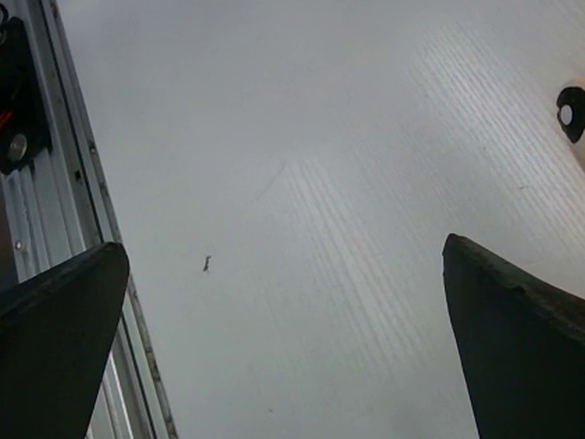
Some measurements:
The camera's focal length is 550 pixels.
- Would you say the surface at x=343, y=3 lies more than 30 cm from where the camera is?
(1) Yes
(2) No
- 1
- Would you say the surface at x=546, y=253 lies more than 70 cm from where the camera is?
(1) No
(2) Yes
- 1
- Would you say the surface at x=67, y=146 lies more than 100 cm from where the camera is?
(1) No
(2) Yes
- 1
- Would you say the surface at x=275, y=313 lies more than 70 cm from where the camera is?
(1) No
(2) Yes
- 1
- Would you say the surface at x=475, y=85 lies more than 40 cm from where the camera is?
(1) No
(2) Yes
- 1
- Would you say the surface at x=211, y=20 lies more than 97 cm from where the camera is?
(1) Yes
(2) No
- 2
